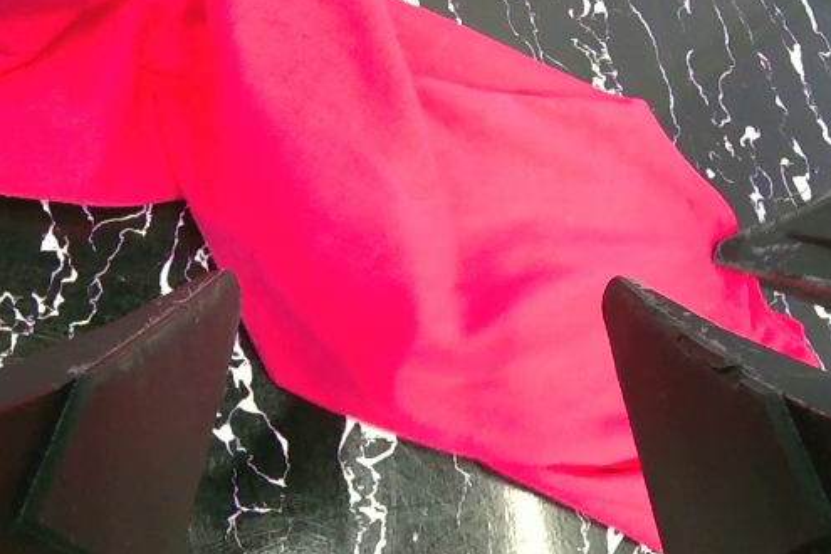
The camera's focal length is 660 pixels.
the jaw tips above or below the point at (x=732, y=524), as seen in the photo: above
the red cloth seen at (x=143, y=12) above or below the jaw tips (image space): above
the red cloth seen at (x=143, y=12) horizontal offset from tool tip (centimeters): 9.7 to the left
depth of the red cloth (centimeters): 22.3
